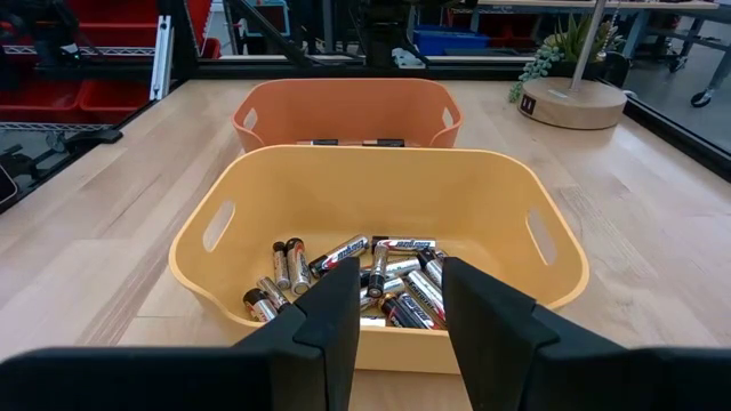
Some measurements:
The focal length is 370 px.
the yellow tray located at <321, 194> L-R distance from jaws	left: 0.048 meters
the silvery battery located at <400, 244> approach depth from the fingertips	0.159 meters
fingertip advance needed to reach the yellow tray located at <321, 194>	0.178 meters
